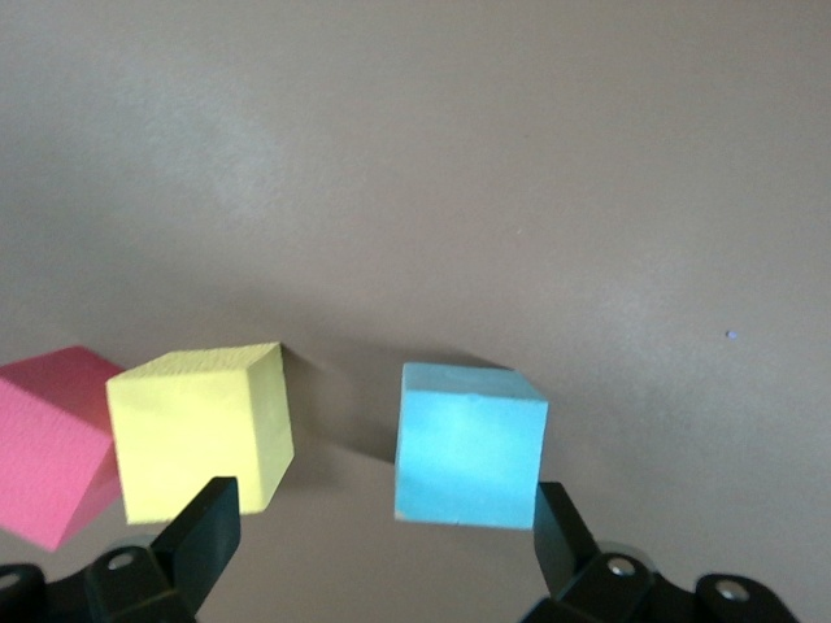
### If a robot misplaced the yellow block at (x=201, y=436) onto the pink-red block at (x=46, y=440)'s location, which direction in the image fixes it, right or left?
right

### Which is nearer the left edge of the frame, the yellow block at (x=201, y=436) or the pink-red block at (x=46, y=440)?
the pink-red block

